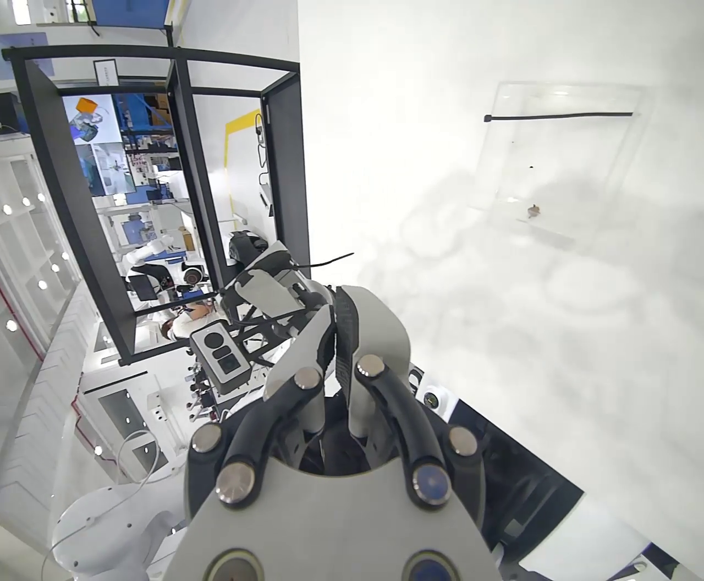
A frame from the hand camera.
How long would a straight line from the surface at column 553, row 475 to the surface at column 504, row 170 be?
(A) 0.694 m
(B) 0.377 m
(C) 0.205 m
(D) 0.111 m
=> A
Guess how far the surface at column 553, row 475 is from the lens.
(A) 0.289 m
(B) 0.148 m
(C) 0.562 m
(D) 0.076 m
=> C
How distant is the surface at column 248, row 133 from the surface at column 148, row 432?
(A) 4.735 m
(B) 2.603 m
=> A
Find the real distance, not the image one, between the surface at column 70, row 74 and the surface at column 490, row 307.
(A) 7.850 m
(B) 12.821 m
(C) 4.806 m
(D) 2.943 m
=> C
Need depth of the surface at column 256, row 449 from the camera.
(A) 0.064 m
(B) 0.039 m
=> A
